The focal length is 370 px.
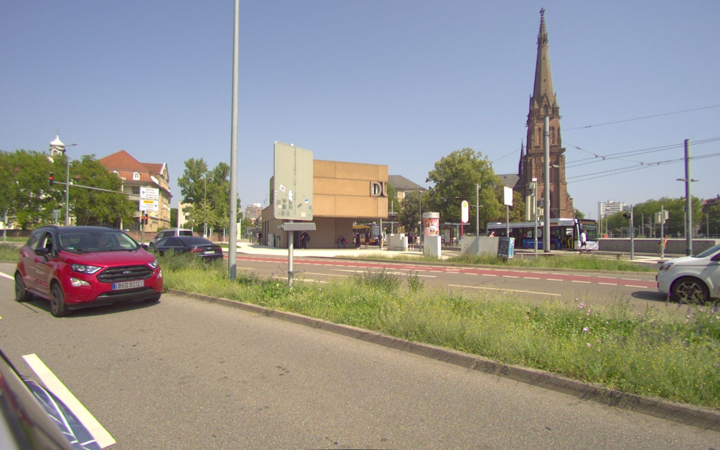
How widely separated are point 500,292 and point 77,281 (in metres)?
9.18

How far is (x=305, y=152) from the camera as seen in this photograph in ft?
28.1

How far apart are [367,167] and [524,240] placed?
58.4 ft

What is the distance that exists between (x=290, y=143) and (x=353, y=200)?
2467cm

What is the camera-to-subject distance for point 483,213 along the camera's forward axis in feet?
260

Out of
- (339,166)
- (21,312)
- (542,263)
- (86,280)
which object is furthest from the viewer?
(339,166)

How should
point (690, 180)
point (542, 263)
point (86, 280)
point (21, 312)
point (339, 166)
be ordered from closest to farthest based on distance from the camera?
point (86, 280) → point (21, 312) → point (542, 263) → point (690, 180) → point (339, 166)

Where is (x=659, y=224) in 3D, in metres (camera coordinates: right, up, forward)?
(20.60, -0.01, 25.25)

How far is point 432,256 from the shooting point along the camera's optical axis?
19.4 metres

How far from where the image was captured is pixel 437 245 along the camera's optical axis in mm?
19410

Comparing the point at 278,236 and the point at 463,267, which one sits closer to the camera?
the point at 463,267

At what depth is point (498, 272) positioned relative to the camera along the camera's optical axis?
46.4ft

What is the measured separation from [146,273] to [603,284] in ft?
38.6

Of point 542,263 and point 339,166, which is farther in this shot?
point 339,166

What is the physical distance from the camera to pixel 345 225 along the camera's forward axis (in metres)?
36.9

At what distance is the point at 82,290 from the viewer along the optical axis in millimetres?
6569

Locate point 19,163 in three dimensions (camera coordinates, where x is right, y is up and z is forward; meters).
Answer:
(-69.05, 12.12, 77.12)

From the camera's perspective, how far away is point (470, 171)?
77827mm

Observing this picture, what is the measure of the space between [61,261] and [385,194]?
2901cm

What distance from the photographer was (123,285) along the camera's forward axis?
7090mm

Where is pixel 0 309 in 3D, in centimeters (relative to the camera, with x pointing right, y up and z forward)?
(-693, -164, 733)

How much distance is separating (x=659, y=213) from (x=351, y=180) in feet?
73.8

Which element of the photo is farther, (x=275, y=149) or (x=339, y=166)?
(x=339, y=166)
